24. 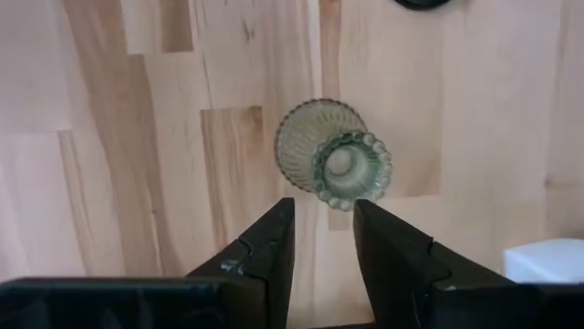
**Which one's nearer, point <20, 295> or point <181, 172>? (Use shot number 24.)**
point <20, 295>

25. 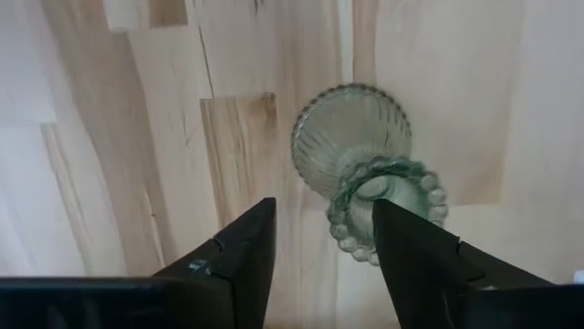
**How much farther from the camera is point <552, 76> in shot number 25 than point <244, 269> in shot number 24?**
4.8 inches

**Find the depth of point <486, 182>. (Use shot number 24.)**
10.4 inches

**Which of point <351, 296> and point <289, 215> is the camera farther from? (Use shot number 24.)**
point <351, 296>

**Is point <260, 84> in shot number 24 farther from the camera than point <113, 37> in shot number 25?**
yes

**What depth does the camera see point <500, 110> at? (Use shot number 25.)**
7.4 inches

